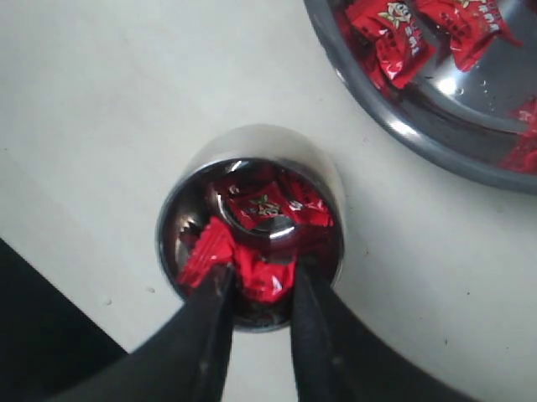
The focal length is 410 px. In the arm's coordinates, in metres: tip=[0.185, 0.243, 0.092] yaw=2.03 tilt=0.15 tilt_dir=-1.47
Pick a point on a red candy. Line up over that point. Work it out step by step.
Red candy: pixel (267, 275)
Where the gripper would land: (265, 293)
Gap right in the picture ~ 0.000 m
Gap up in the picture ~ 0.008 m
Picture right, in the arm's axes = (cos(yaw), sin(yaw)) = (cos(2.03), sin(2.03)) = (-0.443, 0.896)
Picture up, in the arm's axes = (-sin(yaw), cos(yaw)) = (-0.896, -0.443)
Move = gap right * picture right + gap up * picture up = 0.000 * (-0.443, 0.896) + 0.008 * (-0.896, -0.443) = (-0.007, -0.004) m
Target = tip + move = (0.185, 0.243) + (-0.007, -0.004) = (0.178, 0.239) m
Length of the move = sqrt((-0.007)**2 + (-0.004)**2) = 0.008 m
Lined up already (within 0.02 m)? 0.008 < 0.02, so yes
